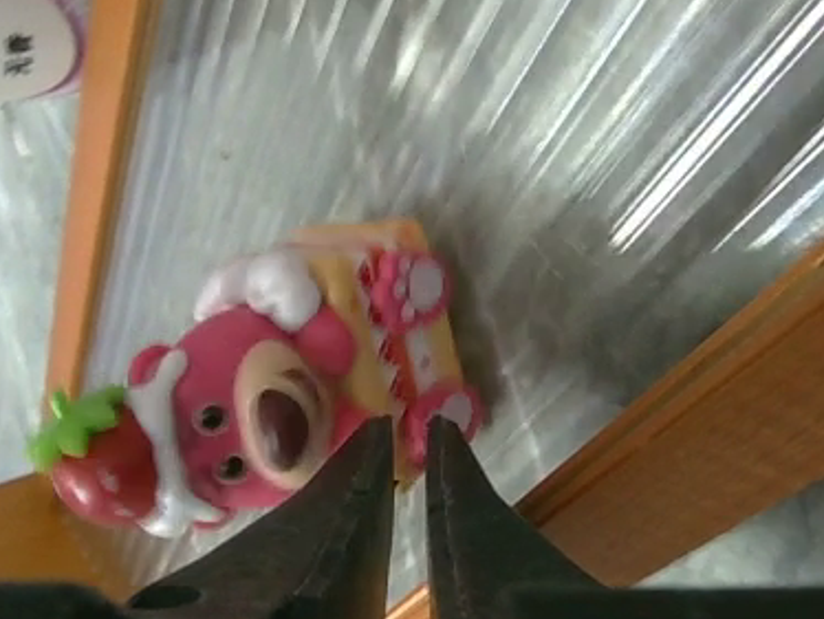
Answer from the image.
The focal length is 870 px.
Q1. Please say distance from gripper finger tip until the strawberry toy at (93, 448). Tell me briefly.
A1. About 0.051 meters from the strawberry toy at (93, 448).

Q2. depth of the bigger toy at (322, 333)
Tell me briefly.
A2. Its depth is about 0.147 meters.

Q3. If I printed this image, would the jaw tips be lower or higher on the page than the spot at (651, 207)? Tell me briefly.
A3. In the image, the jaw tips appear lower than the spot at (651, 207).

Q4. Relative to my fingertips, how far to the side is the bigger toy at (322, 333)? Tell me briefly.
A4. Something like 0.015 meters left.

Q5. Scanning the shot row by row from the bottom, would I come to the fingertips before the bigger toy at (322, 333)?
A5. Yes.

